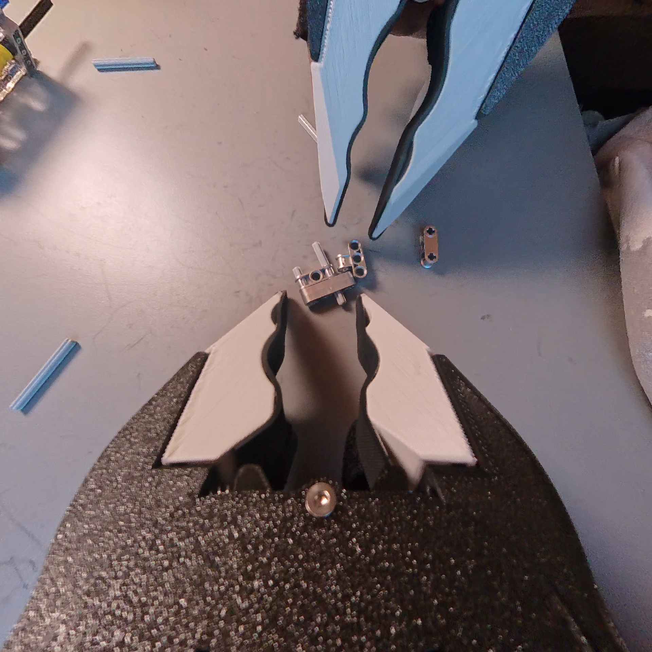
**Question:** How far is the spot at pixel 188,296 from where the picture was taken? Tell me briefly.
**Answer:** About 153 mm.

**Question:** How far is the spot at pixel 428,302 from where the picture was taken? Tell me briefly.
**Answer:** About 158 mm.

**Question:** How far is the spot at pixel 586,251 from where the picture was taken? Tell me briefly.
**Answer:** About 168 mm.

